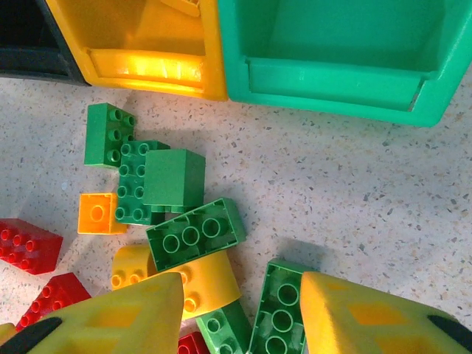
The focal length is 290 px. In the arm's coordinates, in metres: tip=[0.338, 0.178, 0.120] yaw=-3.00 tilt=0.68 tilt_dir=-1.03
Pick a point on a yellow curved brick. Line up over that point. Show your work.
Yellow curved brick: at (210, 284)
Spot straight below the gripper: (286, 256)
Error right in the picture ≈ -0.043 m
Error up in the picture ≈ -0.015 m
Picture right, in the arm's axes = (cos(yaw), sin(yaw)) = (cos(-3.00), sin(-3.00)) = (-0.990, -0.141)
Picture up, in the arm's axes = (-sin(yaw), cos(yaw)) = (0.141, -0.990)
Move = error right × picture right + error up × picture up = -0.043 × (-0.990, -0.141) + (-0.015) × (0.141, -0.990) = (0.040, 0.021) m
Target = tip + move = (0.338, 0.178) + (0.040, 0.021) = (0.378, 0.199) m
Length of the move = √(0.040² + 0.021²) = 0.045 m
Lined up before the move (within 0.02 m)? 0.045 ≥ 0.02, so no
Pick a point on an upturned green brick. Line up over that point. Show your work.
Upturned green brick: at (279, 310)
Spot straight below the gripper: (286, 256)
Error right in the picture ≈ -0.003 m
Error up in the picture ≈ -0.030 m
Picture right, in the arm's axes = (cos(yaw), sin(yaw)) = (cos(-3.00), sin(-3.00)) = (-0.990, -0.141)
Picture up, in the arm's axes = (-sin(yaw), cos(yaw)) = (0.141, -0.990)
Move = error right × picture right + error up × picture up = -0.003 × (-0.990, -0.141) + (-0.030) × (0.141, -0.990) = (-0.001, 0.030) m
Target = tip + move = (0.338, 0.178) + (-0.001, 0.030) = (0.337, 0.208) m
Length of the move = √((-0.001)² + 0.030²) = 0.030 m
Lined up before the move (within 0.02 m)? 0.030 ≥ 0.02, so no
